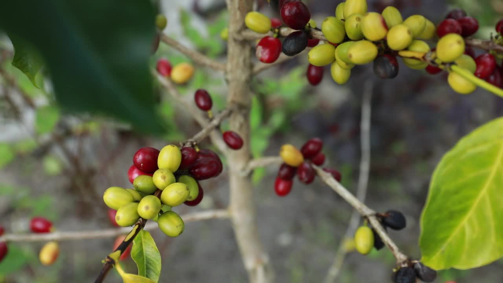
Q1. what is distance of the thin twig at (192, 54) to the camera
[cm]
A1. 41.1 centimetres

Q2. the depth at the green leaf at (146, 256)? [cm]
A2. 28.8 centimetres

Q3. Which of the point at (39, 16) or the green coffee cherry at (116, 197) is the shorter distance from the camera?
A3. the point at (39, 16)

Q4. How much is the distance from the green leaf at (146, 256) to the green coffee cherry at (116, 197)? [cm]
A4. 3.2 centimetres

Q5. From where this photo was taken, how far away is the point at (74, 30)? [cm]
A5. 19.6 centimetres

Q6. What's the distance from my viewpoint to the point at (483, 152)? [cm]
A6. 26.0 centimetres

